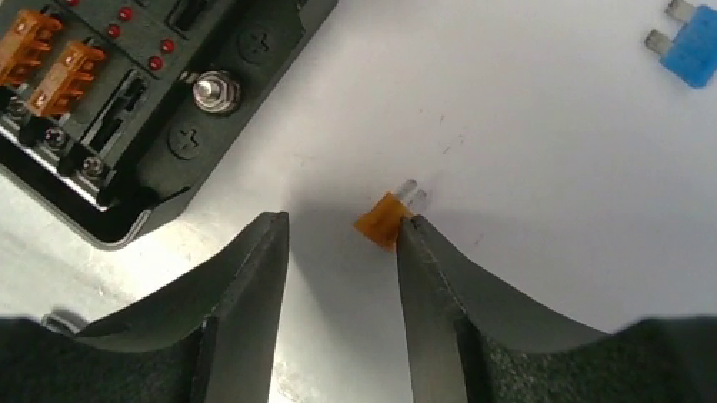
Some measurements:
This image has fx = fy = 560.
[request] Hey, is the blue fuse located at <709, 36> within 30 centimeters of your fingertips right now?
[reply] Yes
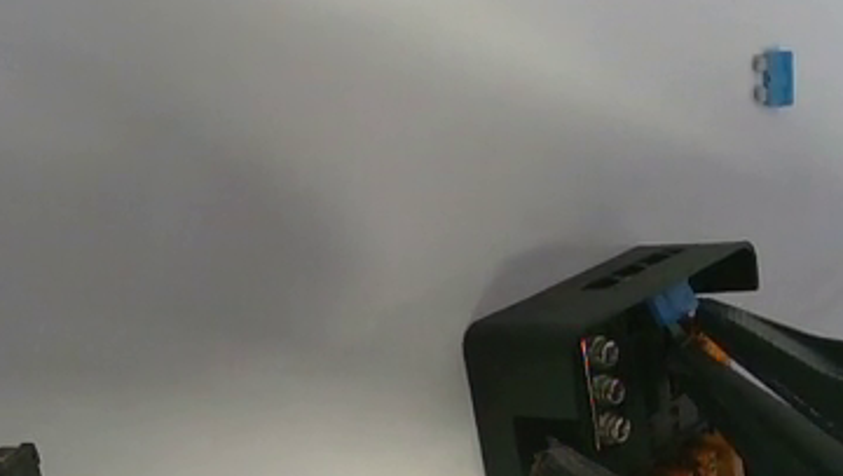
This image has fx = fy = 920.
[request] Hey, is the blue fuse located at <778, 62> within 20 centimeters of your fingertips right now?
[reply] No
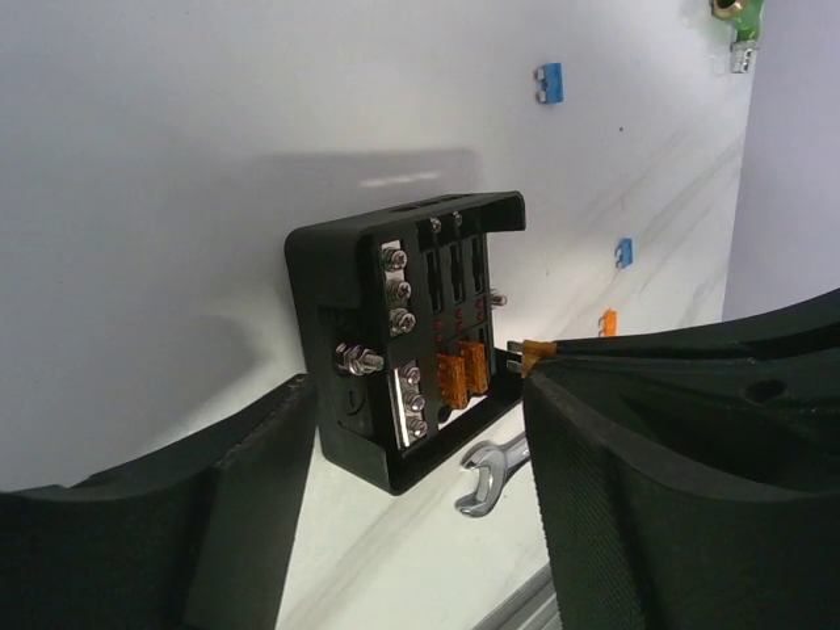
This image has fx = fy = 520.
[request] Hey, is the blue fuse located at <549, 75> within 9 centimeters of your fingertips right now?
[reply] No
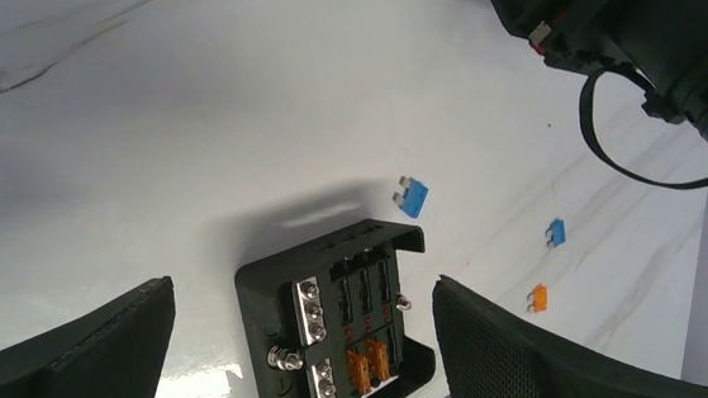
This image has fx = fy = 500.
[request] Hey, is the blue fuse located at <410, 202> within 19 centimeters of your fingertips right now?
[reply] Yes
